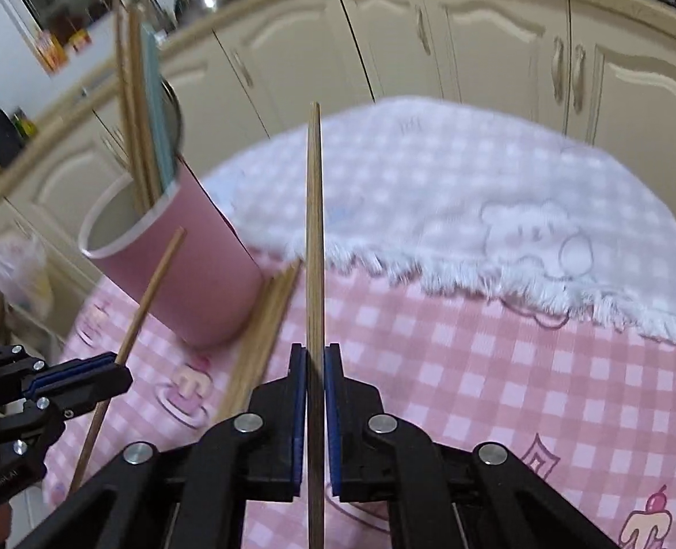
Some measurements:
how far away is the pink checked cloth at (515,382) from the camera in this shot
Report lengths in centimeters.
17 centimeters
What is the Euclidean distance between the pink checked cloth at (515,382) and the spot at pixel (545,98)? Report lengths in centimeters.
68 centimeters
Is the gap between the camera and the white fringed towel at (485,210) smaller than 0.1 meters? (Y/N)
N
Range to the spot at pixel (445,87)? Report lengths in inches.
34 inches
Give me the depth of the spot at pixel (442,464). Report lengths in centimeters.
7 centimeters
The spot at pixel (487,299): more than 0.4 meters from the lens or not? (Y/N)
N
